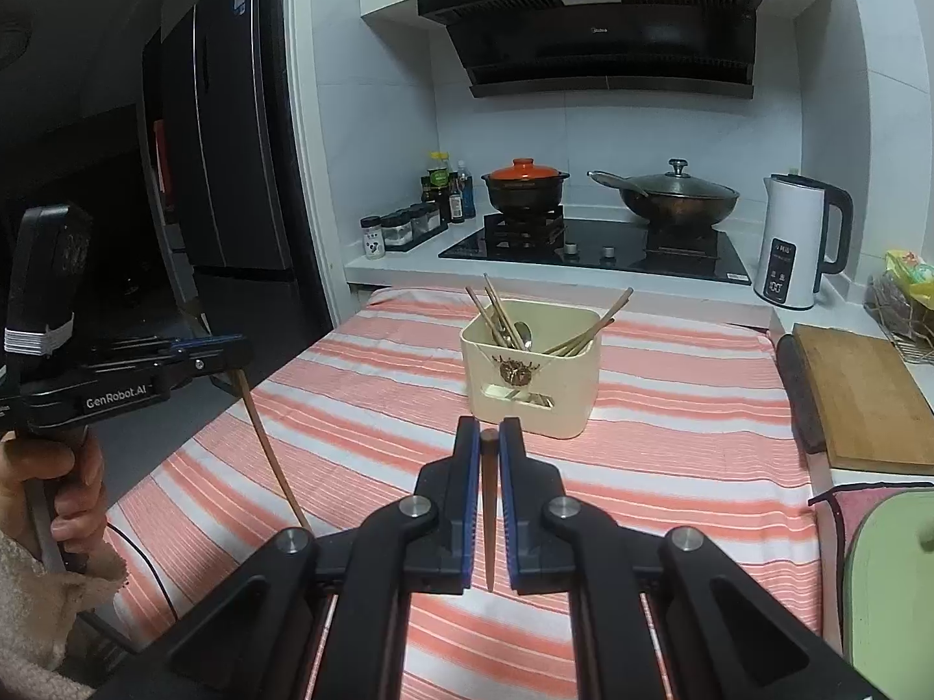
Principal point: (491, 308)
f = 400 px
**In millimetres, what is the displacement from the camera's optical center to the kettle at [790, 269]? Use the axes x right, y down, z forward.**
(560, -95, 572)

